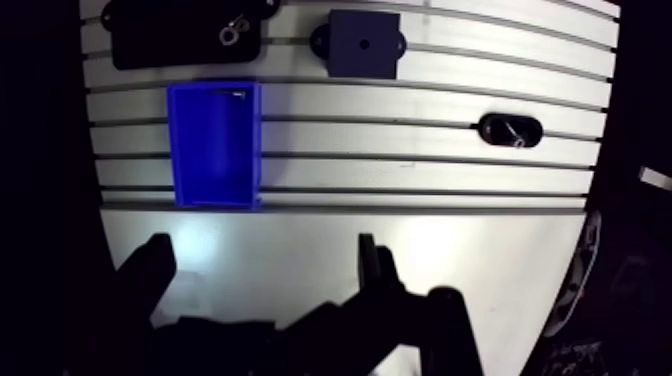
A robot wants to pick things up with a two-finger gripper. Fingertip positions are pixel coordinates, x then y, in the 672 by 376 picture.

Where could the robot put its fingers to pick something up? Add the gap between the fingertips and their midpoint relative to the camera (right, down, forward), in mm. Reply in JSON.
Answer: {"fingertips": [[513, 154], [520, 113]], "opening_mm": 61, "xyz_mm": [254, -88, 479]}

